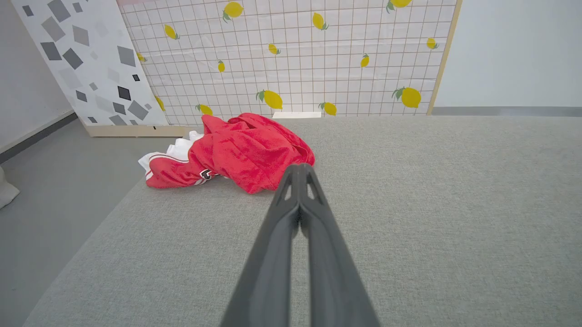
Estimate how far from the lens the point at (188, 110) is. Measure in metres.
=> 1.09 metres
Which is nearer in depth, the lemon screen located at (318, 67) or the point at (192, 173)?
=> The point at (192, 173)
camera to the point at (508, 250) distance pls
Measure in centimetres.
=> 21 centimetres
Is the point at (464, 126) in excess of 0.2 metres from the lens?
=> Yes
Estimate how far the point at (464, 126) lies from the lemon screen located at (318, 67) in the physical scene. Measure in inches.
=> 24 inches
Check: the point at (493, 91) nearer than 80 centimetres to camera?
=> No
